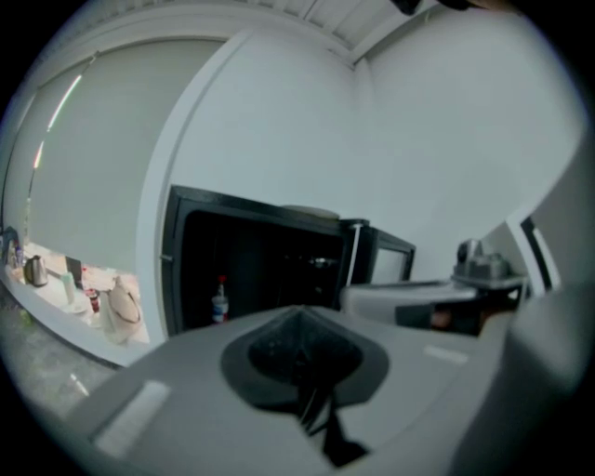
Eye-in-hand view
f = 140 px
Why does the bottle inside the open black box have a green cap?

The cap on that bottle is red, not green.

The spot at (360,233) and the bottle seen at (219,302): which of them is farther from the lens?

bottle seen at (219,302)

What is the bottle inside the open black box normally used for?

Holding a drink

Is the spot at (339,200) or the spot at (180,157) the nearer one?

spot at (180,157)

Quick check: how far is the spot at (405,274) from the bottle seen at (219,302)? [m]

0.716

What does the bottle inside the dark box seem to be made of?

Clear plastic

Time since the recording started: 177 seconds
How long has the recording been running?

177 seconds

